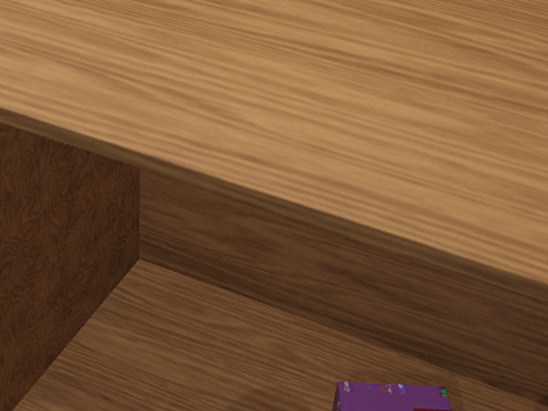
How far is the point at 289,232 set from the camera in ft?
2.113

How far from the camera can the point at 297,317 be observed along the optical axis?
2.253 feet

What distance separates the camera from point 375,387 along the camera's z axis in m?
0.598

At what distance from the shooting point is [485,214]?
0.295m

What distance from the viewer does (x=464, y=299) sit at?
61.6 cm

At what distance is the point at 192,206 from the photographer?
667mm

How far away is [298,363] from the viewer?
65.0 centimetres
